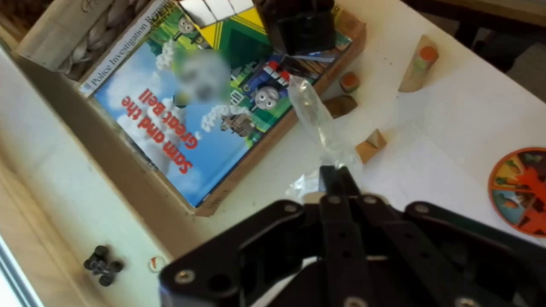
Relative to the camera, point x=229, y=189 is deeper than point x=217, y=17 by 11.0 centimeters.
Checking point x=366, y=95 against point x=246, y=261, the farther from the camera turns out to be point x=366, y=95.
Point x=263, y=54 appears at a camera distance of 35.5 centimeters.
